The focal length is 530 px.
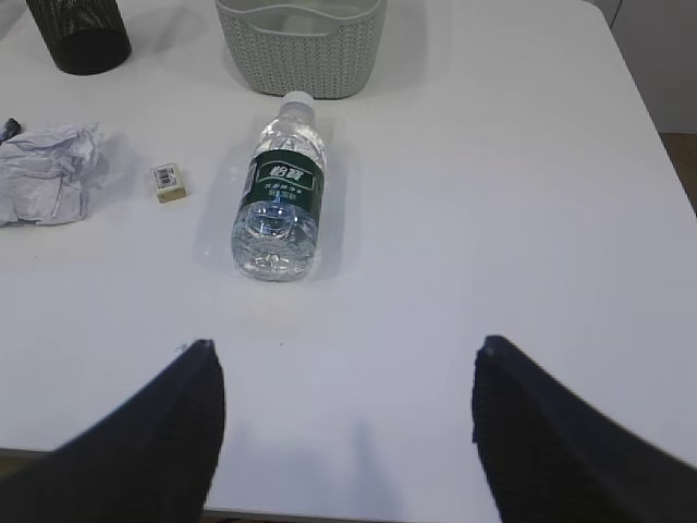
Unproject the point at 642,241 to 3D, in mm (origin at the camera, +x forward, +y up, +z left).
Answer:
(419, 0, -226)

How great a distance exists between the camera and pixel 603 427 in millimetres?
81

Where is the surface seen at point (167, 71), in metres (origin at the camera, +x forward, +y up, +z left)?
(0.562, 0.177, 0.192)

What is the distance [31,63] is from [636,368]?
0.628 meters

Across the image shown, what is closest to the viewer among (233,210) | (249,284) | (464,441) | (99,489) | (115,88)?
(99,489)

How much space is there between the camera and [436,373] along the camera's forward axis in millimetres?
351

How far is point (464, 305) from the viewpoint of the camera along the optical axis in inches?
15.09

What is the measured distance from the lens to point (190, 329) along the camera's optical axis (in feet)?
1.220

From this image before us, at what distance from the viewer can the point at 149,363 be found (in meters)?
0.356

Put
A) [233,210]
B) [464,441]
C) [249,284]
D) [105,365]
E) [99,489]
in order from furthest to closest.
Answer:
[233,210] → [249,284] → [105,365] → [464,441] → [99,489]

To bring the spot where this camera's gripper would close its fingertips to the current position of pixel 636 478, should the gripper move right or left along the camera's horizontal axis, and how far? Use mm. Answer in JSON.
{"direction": "right", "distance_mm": 37}

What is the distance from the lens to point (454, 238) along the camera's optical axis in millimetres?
422

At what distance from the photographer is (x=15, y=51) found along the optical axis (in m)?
0.583

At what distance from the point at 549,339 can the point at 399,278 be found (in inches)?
4.39

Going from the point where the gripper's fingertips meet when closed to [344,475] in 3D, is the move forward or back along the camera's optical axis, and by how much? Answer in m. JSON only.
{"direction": "forward", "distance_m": 0.192}

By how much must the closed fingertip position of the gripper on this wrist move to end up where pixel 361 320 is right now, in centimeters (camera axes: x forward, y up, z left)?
(25.4, -3.0, -0.8)

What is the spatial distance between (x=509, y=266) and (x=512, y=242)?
0.024 m

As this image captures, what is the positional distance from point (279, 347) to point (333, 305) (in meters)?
0.049

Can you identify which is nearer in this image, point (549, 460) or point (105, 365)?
point (549, 460)

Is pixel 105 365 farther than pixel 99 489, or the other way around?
pixel 105 365

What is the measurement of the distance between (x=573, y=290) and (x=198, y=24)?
493 millimetres

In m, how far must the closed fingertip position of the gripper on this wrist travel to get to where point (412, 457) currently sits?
0.226

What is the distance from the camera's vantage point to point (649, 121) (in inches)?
19.96

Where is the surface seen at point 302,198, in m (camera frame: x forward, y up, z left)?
(0.377, 0.030, 0.034)

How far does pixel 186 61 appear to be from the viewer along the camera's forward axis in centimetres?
57.1

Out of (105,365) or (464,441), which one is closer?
(464,441)

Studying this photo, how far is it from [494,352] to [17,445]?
0.331m
